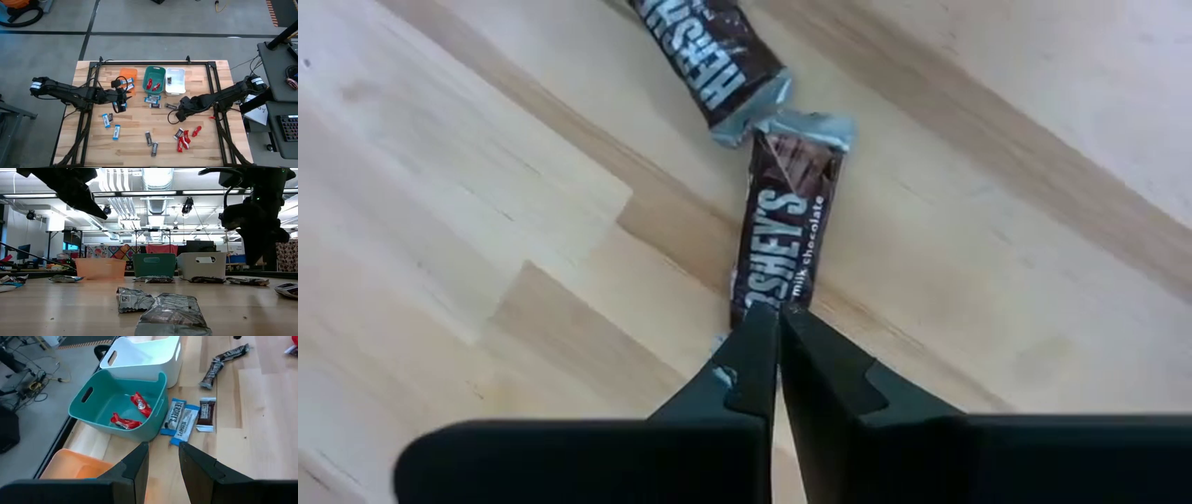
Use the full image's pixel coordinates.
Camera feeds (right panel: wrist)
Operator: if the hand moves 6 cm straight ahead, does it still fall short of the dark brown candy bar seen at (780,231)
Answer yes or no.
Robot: No.
